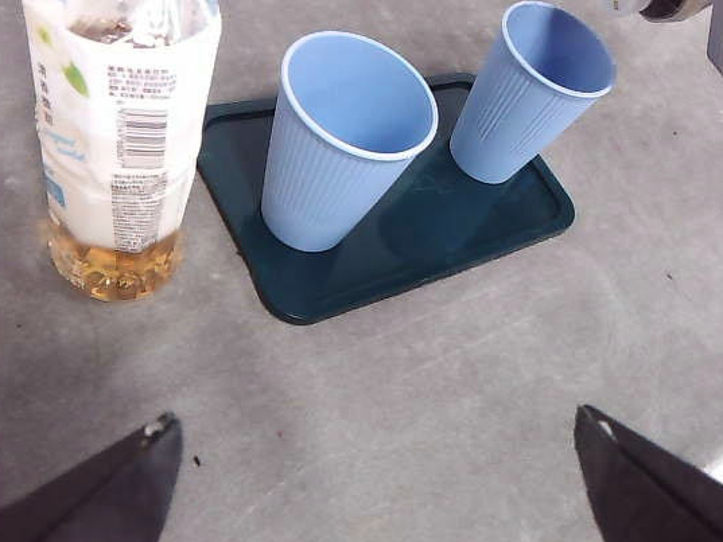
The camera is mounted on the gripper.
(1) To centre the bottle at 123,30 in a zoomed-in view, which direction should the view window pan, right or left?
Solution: left
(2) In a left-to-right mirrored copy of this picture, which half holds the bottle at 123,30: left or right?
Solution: right
